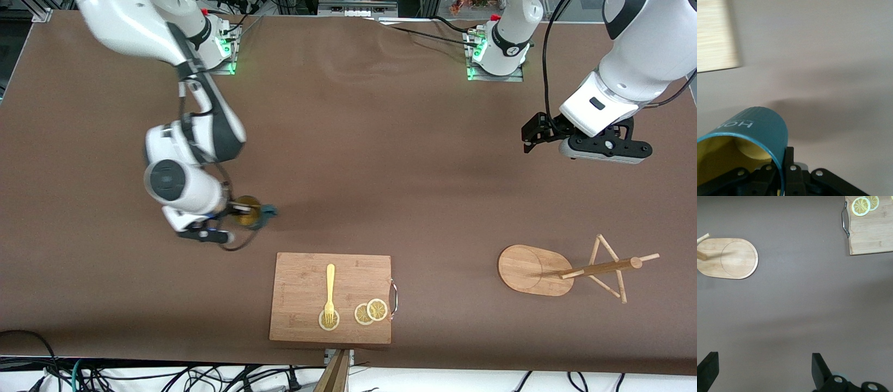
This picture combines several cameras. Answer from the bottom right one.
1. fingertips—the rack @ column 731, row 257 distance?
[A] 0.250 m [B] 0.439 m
[B]
